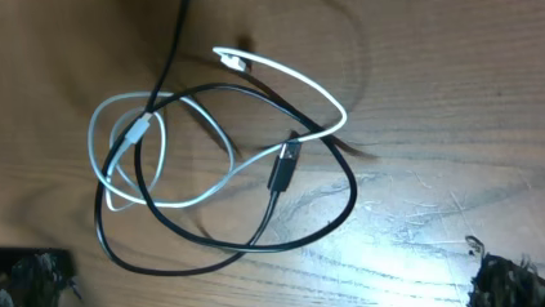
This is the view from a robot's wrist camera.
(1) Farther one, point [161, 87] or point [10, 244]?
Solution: point [10, 244]
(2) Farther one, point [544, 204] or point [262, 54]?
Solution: point [262, 54]
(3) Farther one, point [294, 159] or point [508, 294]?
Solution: point [294, 159]
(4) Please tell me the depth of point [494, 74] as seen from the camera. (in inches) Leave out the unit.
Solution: 10.2
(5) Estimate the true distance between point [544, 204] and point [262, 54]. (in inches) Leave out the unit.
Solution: 8.2
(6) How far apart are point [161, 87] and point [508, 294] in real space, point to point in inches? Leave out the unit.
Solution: 12.1
